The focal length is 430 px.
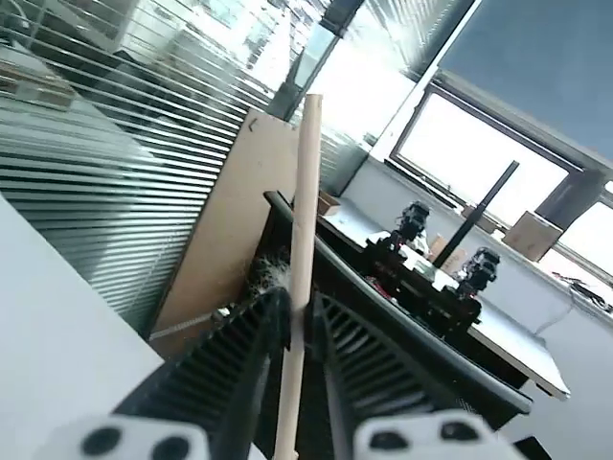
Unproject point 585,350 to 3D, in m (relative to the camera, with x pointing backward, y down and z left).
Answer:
(-1.747, 0.484, -1.089)

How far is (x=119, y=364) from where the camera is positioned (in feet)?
1.543

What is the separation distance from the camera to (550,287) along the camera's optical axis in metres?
1.786

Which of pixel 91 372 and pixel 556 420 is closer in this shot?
pixel 91 372

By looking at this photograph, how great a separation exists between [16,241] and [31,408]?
0.257 m

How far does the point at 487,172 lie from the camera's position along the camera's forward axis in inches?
77.55

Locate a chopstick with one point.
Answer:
[308, 172]

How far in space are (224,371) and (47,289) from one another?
504mm

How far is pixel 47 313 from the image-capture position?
476mm

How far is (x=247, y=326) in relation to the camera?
11.1cm

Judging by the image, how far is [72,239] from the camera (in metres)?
0.931

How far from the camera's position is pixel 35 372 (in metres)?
0.408

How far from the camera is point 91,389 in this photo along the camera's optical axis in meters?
0.426

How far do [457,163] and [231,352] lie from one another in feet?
6.746

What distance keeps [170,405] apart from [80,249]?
39.64 inches

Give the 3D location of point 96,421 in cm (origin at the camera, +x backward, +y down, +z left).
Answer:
(-7.6, 3.4, 3.9)

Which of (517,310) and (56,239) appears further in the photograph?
(517,310)

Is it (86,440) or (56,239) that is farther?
(56,239)
